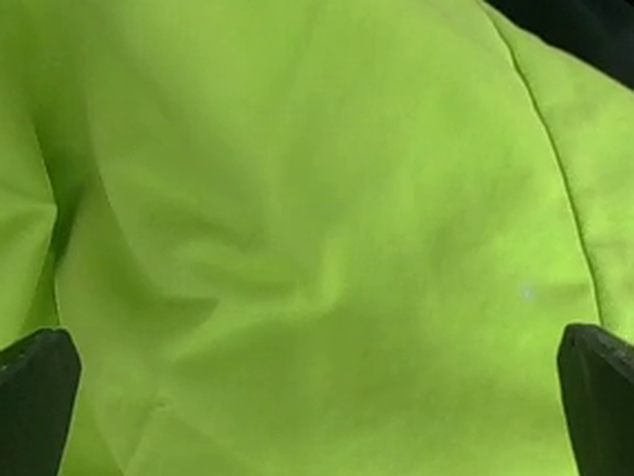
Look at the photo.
(1) which one is more distant point <529, 49> or point <269, 148>
Solution: point <529, 49>
(2) which one is more distant point <150, 14> or point <564, 3>
Solution: point <564, 3>
(3) What's the straight distance from point <564, 3> over to point <529, 49> (centimeters)? Leave out the unit.
Solution: 4.3
(4) distance from point <580, 195> to point <93, 408> (centimeters)? Leave out the unit.
Solution: 12.7
(5) Next, the distance between point <150, 14> and point <381, 126>. Measure in centimeters. Leave out the unit.
Solution: 5.5
(6) What is the depth value of point <93, 408> (centimeters)? Leave out the unit.
Solution: 20.1
(7) Is point <381, 126> less than 30 centimeters from the camera?
Solution: Yes.
